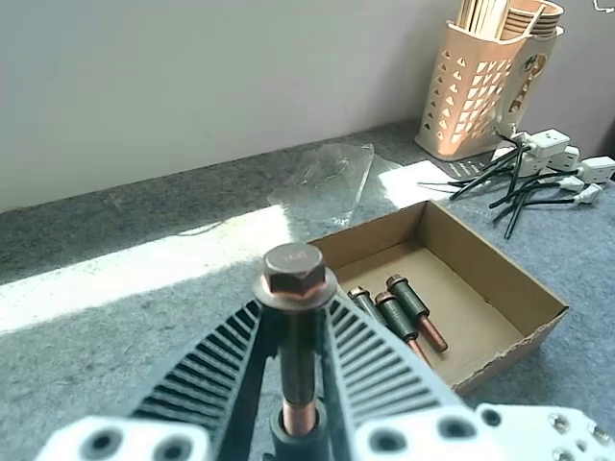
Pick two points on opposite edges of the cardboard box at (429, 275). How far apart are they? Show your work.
Physical size: about 16.0 cm
Edges: (369, 222), (521, 356)
Apparent size = sqrt((521 - 369)^2 + (356 - 222)^2) = 203 px
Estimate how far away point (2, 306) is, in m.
0.341
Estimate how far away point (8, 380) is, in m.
0.296
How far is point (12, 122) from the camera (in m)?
0.384
